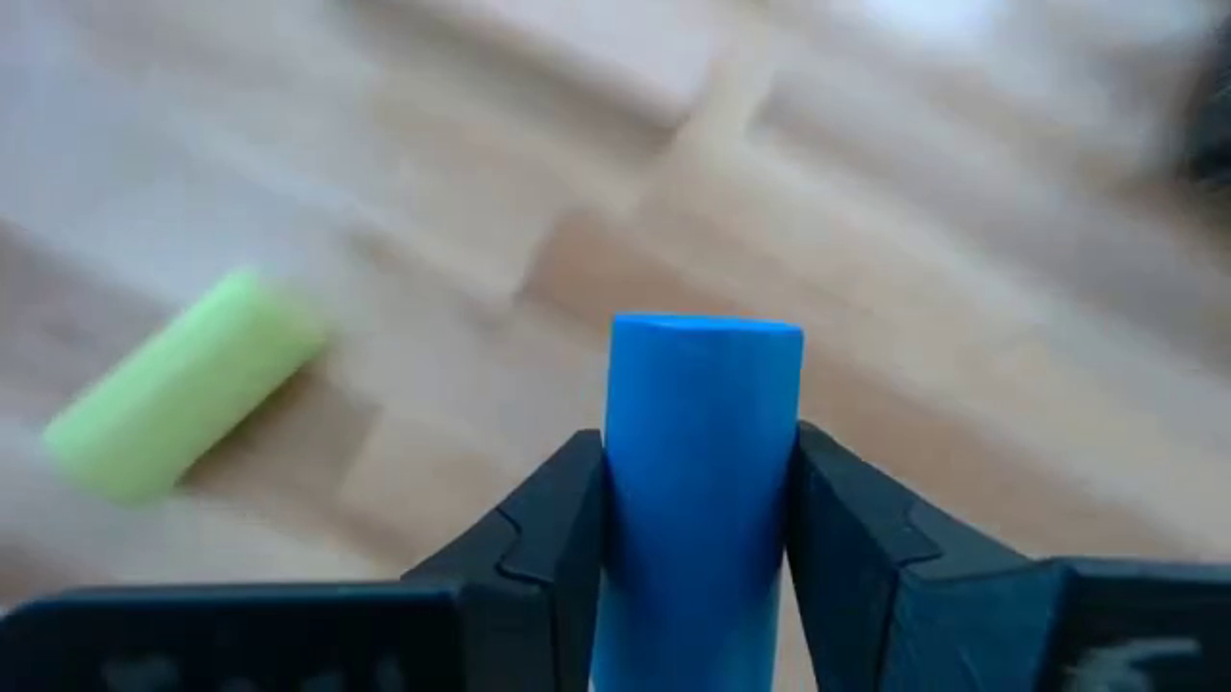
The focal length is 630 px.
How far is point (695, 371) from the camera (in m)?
0.09
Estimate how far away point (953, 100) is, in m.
0.23
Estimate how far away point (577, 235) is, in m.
0.20
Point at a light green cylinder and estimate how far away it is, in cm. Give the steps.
Position in the image: (183, 385)
Opposite edges: (147, 339), (228, 434)
Span in the image = √((228 − 147)² + (434 − 339)²) = 125 px
Actual span ≈ 3.1 cm
Distance = focal length × actual span ÷ span in the image = 630 × 3.1 ÷ 125 = 15.6 cm
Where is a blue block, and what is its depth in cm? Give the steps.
Position in the image: (703, 416)
Opposite edges: (610, 501), (782, 511)
Span in the image = √((782 − 610)² + (511 − 501)²) = 172 px
Actual span ≈ 2.5 cm
Distance = focal length × actual span ÷ span in the image = 630 × 2.5 ÷ 172 = 9.2 cm
